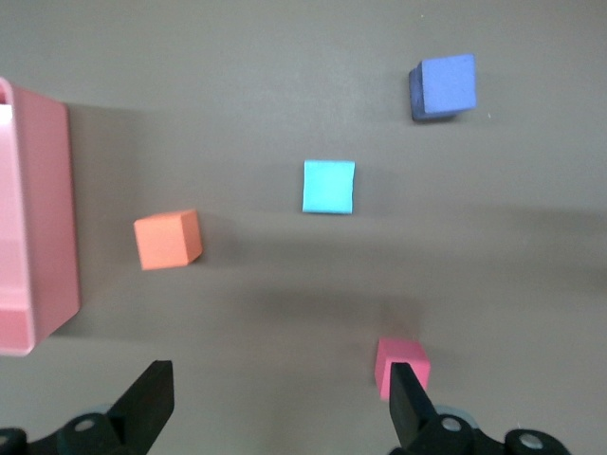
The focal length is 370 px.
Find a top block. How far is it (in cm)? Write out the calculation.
Location: (441, 82)
Opposite edges: (410, 91), (474, 83)
Size in the image = sqrt((474 - 410)^2 + (91 - 83)^2) = 64 px
Actual size ≈ 7.4 cm
Depth = focal length * actual size / size in the image = 370 * 7.4 / 64 = 42.8 cm
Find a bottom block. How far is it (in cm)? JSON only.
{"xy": [393, 350], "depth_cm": 50.6}
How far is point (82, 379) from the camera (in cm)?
56.4
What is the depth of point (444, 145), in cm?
48.0
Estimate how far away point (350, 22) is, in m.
0.46
